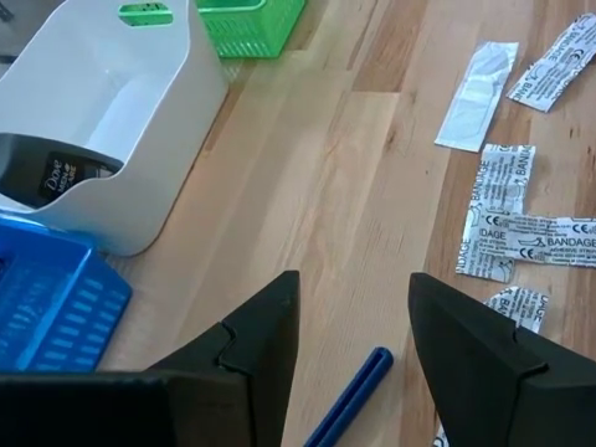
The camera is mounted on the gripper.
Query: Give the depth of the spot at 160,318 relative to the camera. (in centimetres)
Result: 26.7
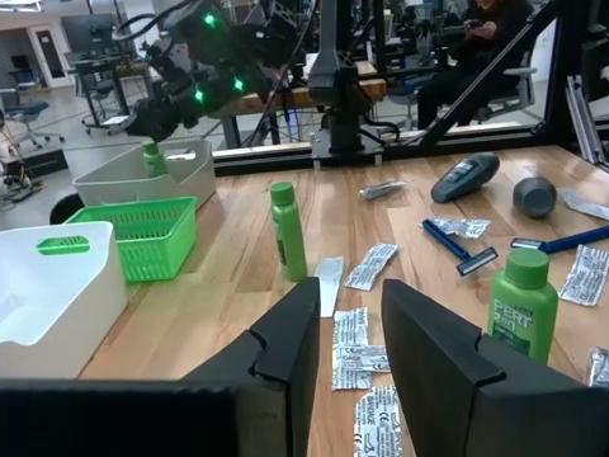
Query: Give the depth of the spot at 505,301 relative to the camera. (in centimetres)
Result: 24.7
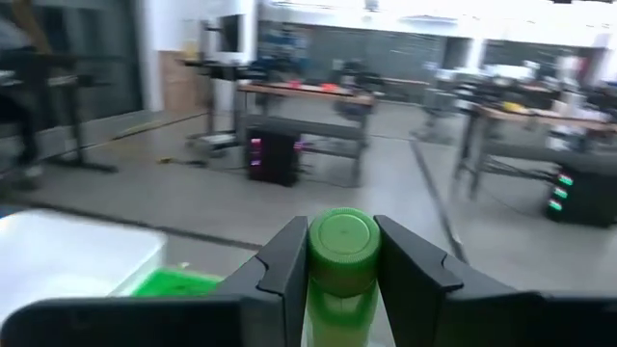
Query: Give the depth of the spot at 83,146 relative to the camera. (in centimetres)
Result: 291.3
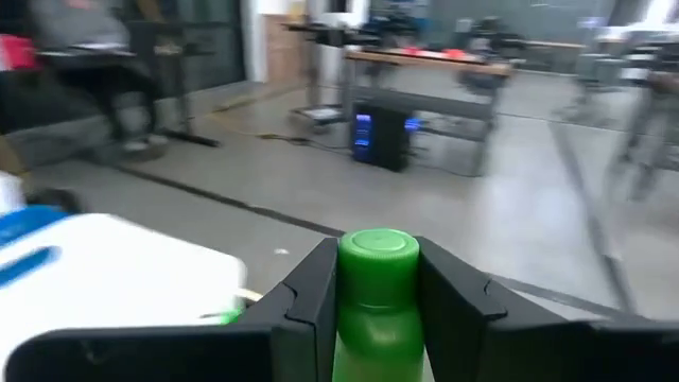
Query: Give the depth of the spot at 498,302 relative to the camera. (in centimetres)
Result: 6.4
